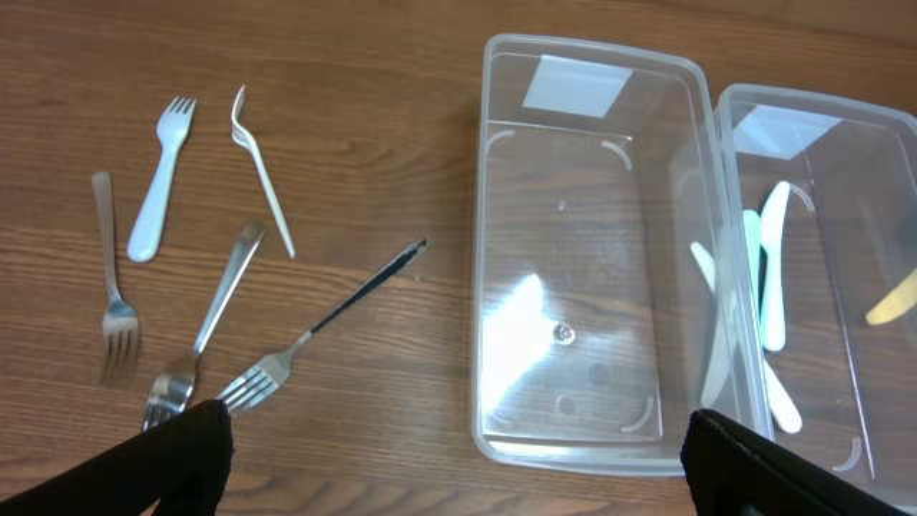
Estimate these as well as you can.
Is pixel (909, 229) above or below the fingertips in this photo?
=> above
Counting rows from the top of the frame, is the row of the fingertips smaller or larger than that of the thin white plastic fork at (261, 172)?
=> larger
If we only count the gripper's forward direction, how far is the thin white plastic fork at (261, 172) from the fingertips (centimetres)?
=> 32.5
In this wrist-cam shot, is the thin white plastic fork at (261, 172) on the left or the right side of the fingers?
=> left
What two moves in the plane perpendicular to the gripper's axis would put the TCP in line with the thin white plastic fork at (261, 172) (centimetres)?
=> 17.4 left, 3.8 down
